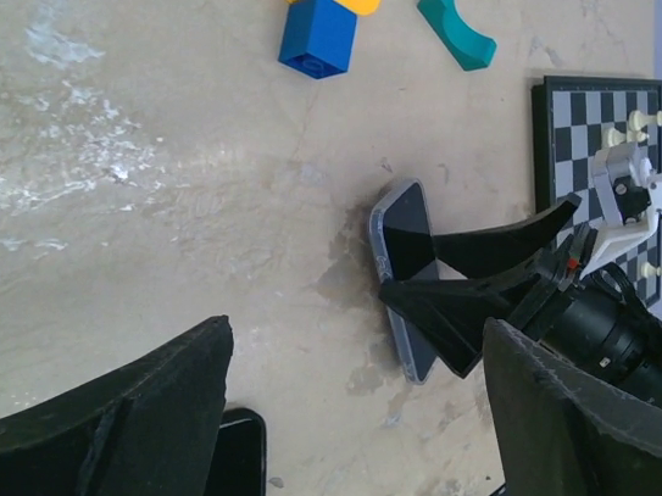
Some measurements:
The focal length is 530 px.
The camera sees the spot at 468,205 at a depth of 46.3 cm.
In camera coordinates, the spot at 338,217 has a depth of 37.3 cm.
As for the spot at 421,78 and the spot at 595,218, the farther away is the spot at 595,218.
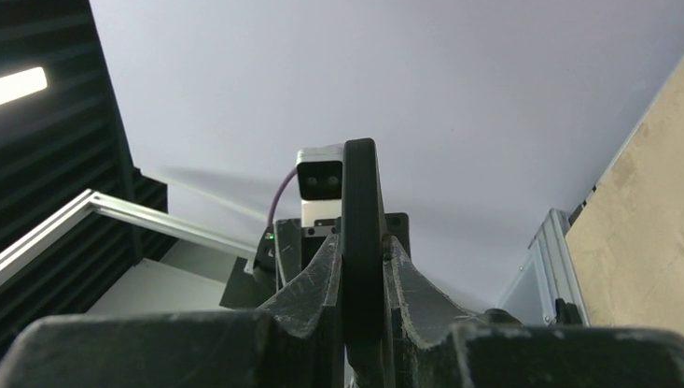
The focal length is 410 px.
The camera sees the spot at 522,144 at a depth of 63.8 cm.
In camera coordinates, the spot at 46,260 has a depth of 255.6 cm.
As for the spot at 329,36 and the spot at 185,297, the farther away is the spot at 185,297.
